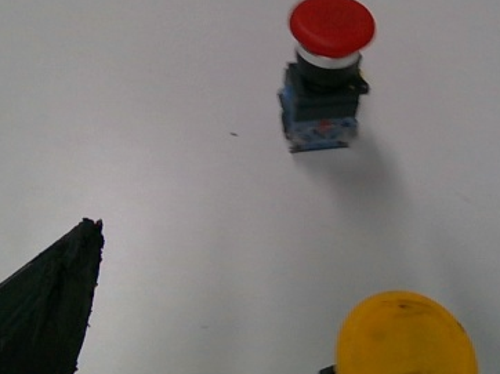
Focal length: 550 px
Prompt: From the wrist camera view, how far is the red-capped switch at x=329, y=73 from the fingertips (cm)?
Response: 15.0 centimeters.

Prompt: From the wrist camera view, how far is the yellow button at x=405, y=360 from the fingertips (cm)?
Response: 6.5 centimeters.

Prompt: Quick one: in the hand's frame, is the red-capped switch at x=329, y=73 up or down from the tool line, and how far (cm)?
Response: 3.7 centimeters down.

